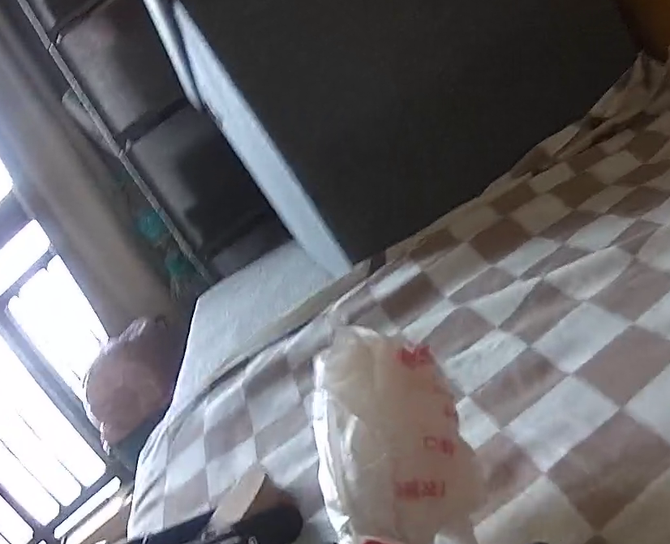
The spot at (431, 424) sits fifteen centimetres from the camera.
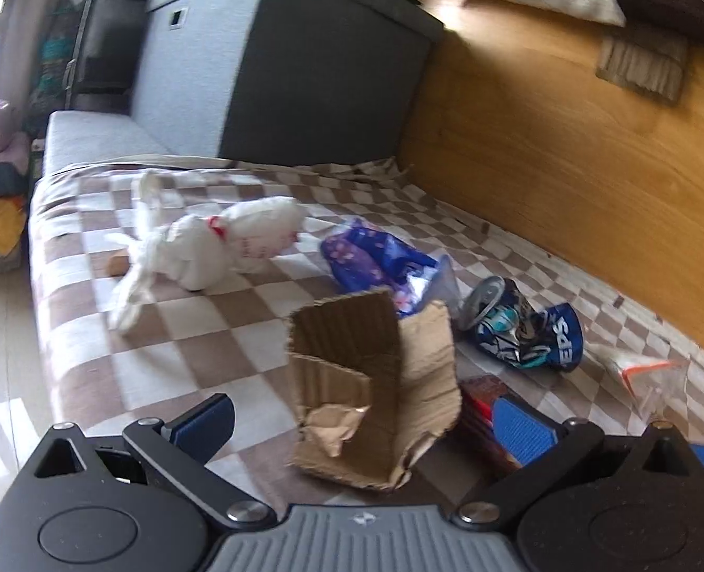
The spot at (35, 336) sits eighty centimetres from the camera.
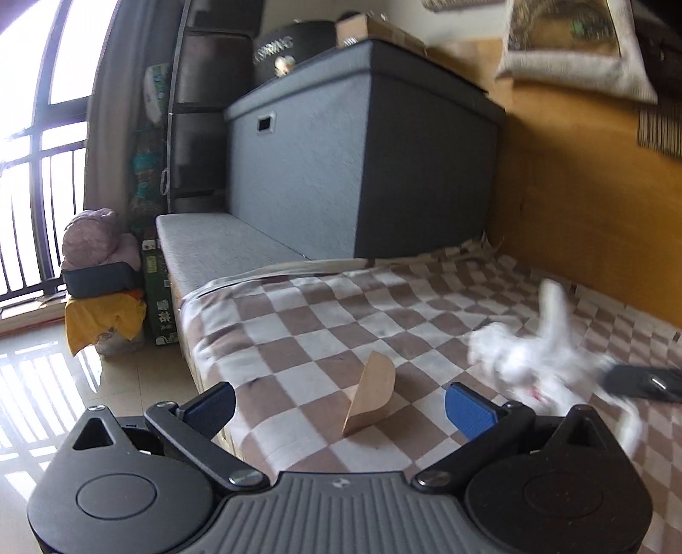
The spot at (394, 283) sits forty-two centimetres from the camera.
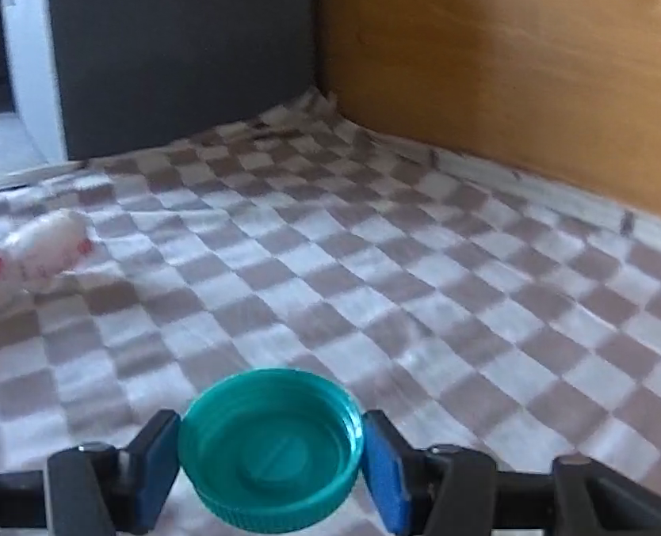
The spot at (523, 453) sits twenty-eight centimetres from the camera.
